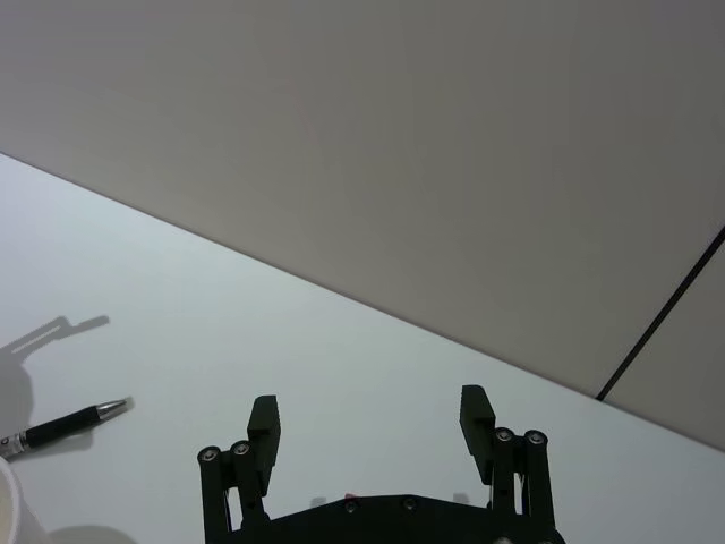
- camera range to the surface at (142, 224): 44 centimetres
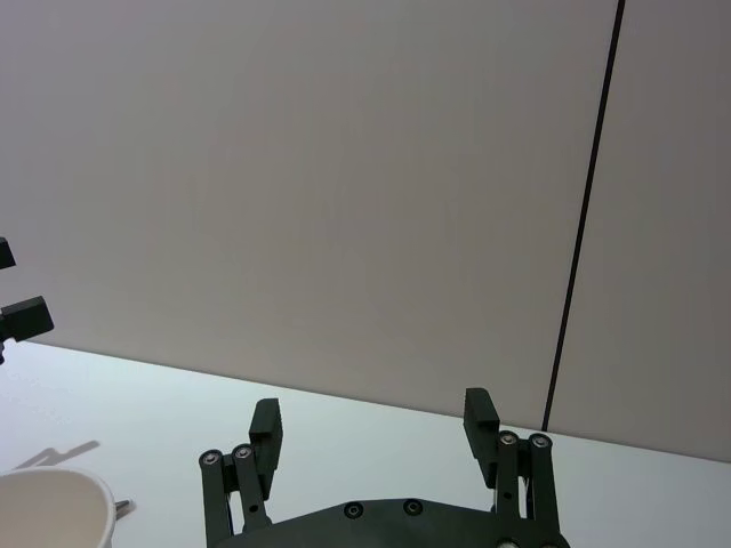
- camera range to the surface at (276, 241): 40 centimetres
